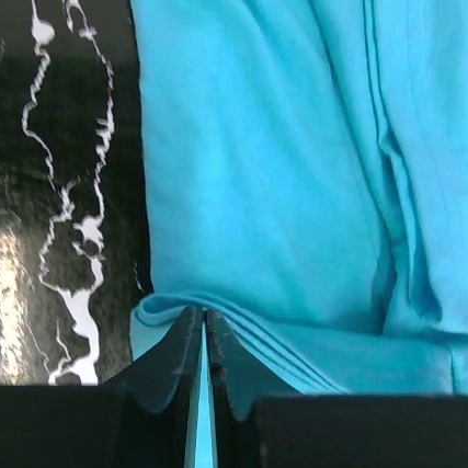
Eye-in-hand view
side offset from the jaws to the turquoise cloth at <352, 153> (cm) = 5.7 to the right
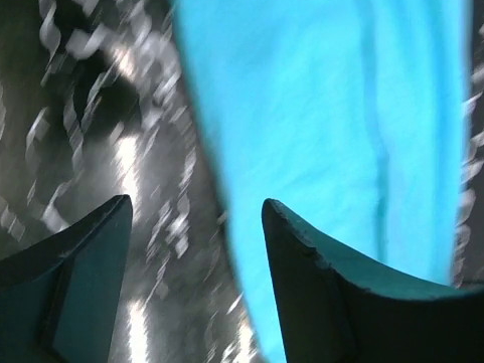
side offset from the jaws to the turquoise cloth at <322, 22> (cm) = 7.0 to the right
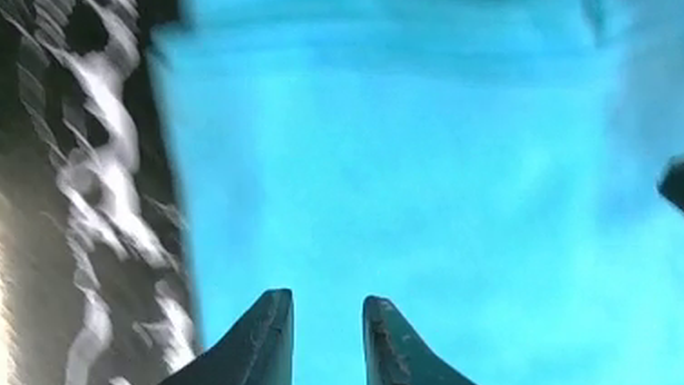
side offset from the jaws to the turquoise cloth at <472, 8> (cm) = 4.5 to the right
